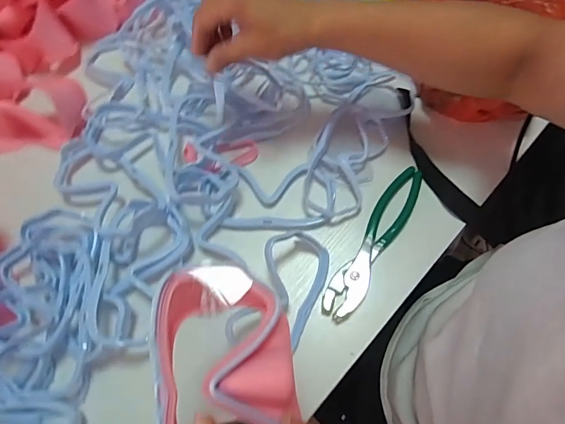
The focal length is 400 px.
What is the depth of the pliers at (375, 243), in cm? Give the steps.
Edge pixels: (419, 170), (330, 319)
Real span across the view: about 19.7 cm
Span in pixels = sqrt((419 - 330)^2 + (319 - 170)^2) = 174 px
Depth = focal length * real span / span in pixels = 400 * 19.7 / 174 = 45.3 cm
